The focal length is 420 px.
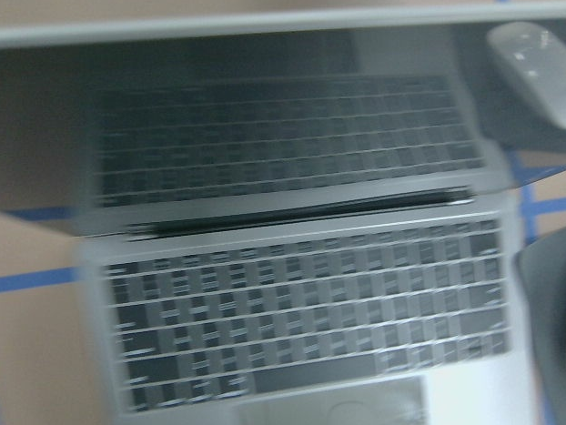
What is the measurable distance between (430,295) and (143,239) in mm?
209

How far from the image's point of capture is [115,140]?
135 millimetres

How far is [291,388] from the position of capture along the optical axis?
0.994ft

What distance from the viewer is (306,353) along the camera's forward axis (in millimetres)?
302

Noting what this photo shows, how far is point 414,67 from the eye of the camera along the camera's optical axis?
10.4cm

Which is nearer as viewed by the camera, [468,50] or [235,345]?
[468,50]

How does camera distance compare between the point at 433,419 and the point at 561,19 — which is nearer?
the point at 561,19

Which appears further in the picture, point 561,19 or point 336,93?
point 336,93

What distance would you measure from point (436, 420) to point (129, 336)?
0.769ft

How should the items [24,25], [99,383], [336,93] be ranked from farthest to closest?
[99,383] > [24,25] > [336,93]

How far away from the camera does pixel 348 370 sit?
0.31 meters

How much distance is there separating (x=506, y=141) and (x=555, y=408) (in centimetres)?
26.7

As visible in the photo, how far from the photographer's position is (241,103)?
0.386 ft

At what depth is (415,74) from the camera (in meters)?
0.11

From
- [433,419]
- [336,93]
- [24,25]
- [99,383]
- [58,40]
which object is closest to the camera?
[58,40]

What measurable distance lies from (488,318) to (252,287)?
0.586 ft

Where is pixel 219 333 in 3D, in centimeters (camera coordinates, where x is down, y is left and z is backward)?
(8.5, 4.4, -29.6)

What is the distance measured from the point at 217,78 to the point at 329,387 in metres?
0.26

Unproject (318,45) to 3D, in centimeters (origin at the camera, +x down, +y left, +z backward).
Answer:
(-3.5, -0.7, -9.0)

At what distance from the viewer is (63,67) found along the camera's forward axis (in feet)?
0.29

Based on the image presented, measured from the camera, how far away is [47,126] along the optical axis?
11.6 cm

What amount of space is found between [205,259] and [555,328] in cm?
27.2

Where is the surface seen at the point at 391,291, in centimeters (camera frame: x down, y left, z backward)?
(5.7, -7.8, -30.4)
